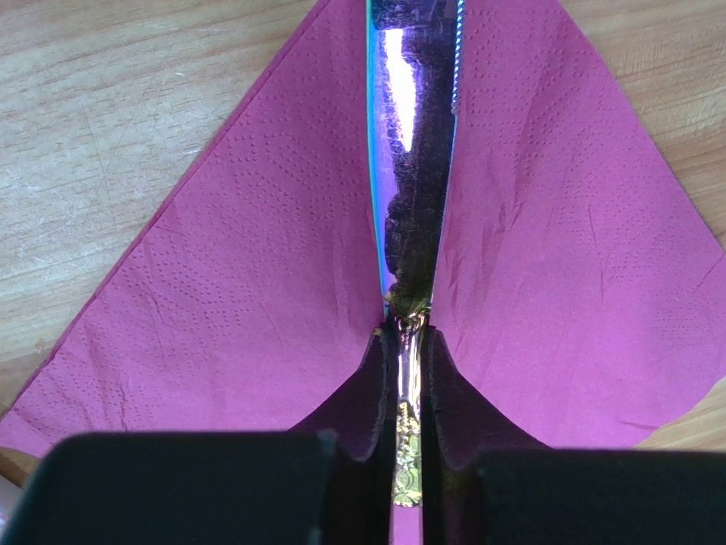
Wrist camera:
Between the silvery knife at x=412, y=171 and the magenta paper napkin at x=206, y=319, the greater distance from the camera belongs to the magenta paper napkin.
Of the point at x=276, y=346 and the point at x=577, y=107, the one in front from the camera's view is the point at x=577, y=107.
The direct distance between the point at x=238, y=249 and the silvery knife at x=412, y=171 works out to 53 millimetres.
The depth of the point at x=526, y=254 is 147 millimetres.
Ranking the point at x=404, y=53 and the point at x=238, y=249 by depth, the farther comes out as the point at x=238, y=249.
